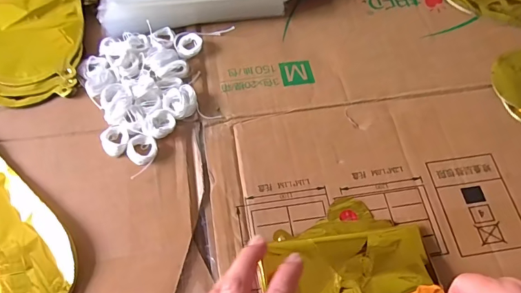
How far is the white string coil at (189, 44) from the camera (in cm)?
42.0
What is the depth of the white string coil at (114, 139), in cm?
37.0
